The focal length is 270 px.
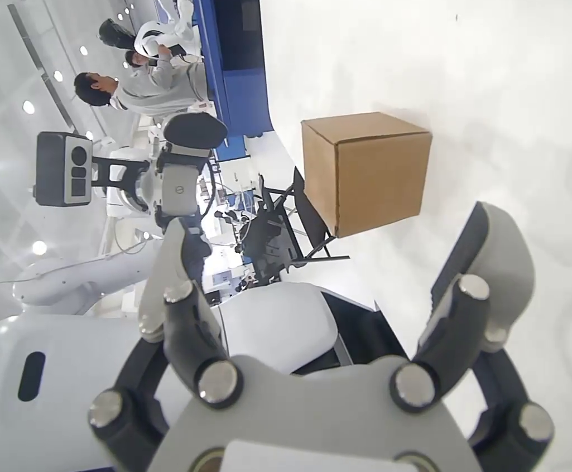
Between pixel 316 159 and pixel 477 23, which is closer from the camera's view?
pixel 477 23

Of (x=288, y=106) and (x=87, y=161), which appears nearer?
(x=87, y=161)

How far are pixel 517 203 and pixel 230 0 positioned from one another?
129.7cm

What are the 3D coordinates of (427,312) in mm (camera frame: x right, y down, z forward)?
(139, 74, 256)

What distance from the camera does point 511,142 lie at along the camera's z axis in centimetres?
13.3

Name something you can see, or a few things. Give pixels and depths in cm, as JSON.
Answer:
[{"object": "carton", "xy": [371, 172], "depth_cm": 19.1}]

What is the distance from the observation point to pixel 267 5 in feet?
1.59

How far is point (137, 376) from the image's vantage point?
7.6 cm

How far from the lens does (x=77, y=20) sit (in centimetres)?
471.5

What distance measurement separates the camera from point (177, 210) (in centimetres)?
30.1

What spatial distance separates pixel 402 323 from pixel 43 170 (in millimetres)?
392

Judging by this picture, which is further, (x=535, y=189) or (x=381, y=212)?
(x=381, y=212)

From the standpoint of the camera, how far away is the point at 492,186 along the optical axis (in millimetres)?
153

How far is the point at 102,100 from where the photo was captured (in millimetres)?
1534

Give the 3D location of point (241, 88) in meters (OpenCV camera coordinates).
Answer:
(-0.172, -0.589, 1.027)

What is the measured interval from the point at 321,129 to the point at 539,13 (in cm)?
14.0

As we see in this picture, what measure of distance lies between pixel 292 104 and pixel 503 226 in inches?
19.29

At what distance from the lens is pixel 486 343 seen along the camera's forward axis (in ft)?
0.23
